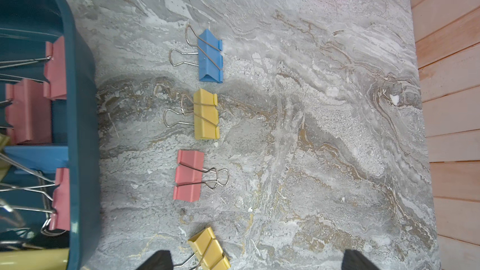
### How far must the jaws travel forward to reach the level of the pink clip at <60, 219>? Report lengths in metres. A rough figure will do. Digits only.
0.06

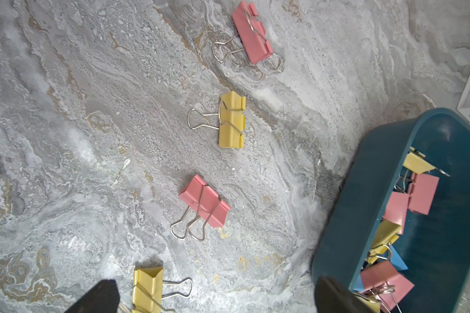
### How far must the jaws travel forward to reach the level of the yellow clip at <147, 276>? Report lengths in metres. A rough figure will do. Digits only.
0.07

